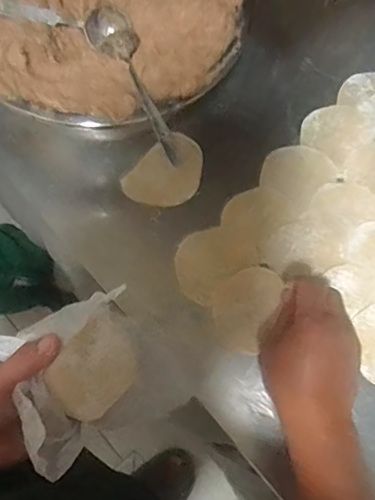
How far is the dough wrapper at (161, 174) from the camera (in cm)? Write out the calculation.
Opposite edges: (136, 202), (196, 142)
True size: about 9.1 cm
Size in the image = sqrt((196 - 136)^2 + (202 - 142)^2) = 85 px
Focal length: about 500 px
Depth = focal length * true size / size in the image = 500 * 9.1 / 85 = 53.5 cm
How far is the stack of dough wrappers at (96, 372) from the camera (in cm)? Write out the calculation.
Opposite edges: (55, 400), (127, 328)
True size: about 8.8 cm
Size in the image = sqrt((127 - 55)^2 + (400 - 328)^2) = 102 px
Depth = focal length * true size / size in the image = 500 * 8.8 / 102 = 43.1 cm
